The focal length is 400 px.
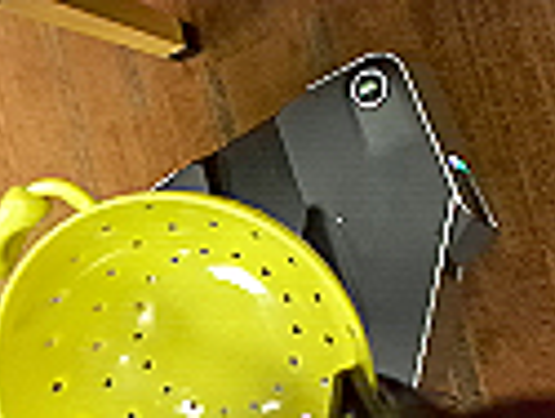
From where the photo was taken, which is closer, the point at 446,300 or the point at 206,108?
the point at 446,300

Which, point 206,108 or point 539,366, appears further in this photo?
point 206,108

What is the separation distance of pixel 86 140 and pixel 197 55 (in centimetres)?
56.4

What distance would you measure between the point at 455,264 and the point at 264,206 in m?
0.334

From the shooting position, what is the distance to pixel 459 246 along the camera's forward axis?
54.2cm

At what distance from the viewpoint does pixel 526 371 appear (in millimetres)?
757

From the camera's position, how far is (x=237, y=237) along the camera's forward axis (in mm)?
155

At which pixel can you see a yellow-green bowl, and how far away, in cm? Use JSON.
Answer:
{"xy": [175, 313], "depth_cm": 16.2}

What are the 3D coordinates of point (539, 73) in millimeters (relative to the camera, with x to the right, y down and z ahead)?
(469, -243, 690)

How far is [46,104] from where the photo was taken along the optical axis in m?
1.503

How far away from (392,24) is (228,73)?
0.433m

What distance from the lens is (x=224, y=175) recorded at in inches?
31.51

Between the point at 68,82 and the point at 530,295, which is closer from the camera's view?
the point at 530,295

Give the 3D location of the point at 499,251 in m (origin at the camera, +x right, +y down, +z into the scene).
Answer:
(0.432, 0.083, 0.756)

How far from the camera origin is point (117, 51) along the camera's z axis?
1.263m

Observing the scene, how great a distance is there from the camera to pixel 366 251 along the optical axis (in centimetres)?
58.9

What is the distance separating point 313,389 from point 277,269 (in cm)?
4.9

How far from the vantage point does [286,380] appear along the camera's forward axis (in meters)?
0.158
